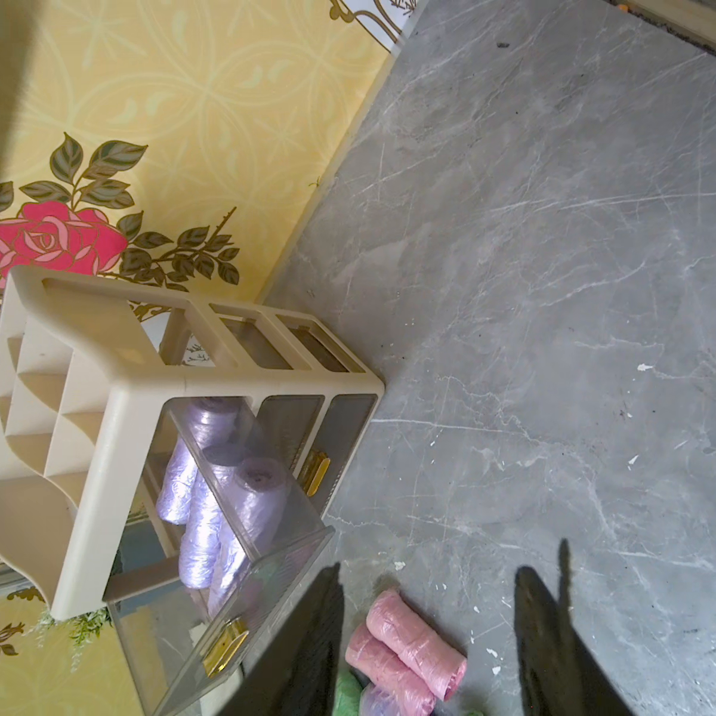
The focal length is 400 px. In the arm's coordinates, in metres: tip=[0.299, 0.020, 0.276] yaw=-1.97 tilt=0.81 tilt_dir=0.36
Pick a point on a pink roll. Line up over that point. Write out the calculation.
Pink roll: at (395, 625)
Going straight down, the gripper lands at: (627, 458)
Gap right in the picture: about -0.210 m
Gap up in the picture: about -0.167 m
Picture right, in the arm's axes = (cos(yaw), sin(yaw)) = (cos(-1.97), sin(-1.97)) = (-0.389, -0.921)
Picture up, in the arm's axes = (-sin(yaw), cos(yaw)) = (0.921, -0.389)
Move = gap right * picture right + gap up * picture up = -0.210 * (-0.389, -0.921) + (-0.167) * (0.921, -0.389) = (-0.072, 0.258) m
New position = tip + move = (0.299, 0.020) + (-0.072, 0.258) = (0.227, 0.278) m
Length of the move = sqrt((-0.072)^2 + 0.258^2) = 0.268 m
Lined up before the move (within 0.02 m)? 0.268 >= 0.02, so no
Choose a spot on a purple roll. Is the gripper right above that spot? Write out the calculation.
Purple roll: at (212, 413)
Going straight down, the gripper lands at: (627, 458)
Gap right in the picture: about -0.249 m
Gap up in the picture: about 0.032 m
Picture right, in the arm's axes = (cos(yaw), sin(yaw)) = (cos(-1.97), sin(-1.97)) = (-0.389, -0.921)
Picture up, in the arm's axes = (-sin(yaw), cos(yaw)) = (0.921, -0.389)
Move = gap right * picture right + gap up * picture up = -0.249 * (-0.389, -0.921) + 0.032 * (0.921, -0.389) = (0.126, 0.217) m
New position = tip + move = (0.299, 0.020) + (0.126, 0.217) = (0.425, 0.237) m
Length of the move = sqrt(0.126^2 + 0.217^2) = 0.251 m
Lined up (within 0.02 m)? 0.251 >= 0.02, so no
